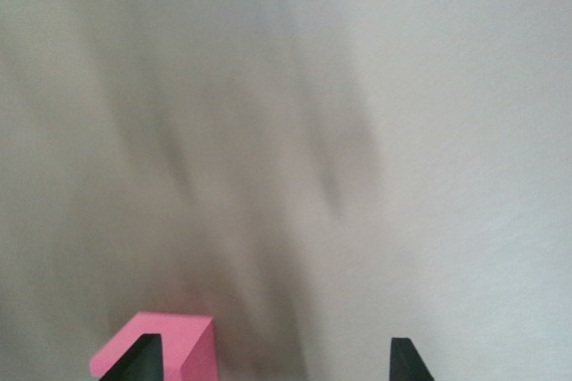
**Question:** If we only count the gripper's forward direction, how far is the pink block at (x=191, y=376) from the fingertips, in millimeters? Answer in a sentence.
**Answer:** The fingertips would draw even with the pink block at (x=191, y=376) after a forward move of 74 millimeters.

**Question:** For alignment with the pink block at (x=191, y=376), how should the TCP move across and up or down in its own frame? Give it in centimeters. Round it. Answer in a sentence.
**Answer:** To line the gripper up with the pink block at (x=191, y=376) in its own frame, it should move 6 centimeters left and 5 centimeters down.

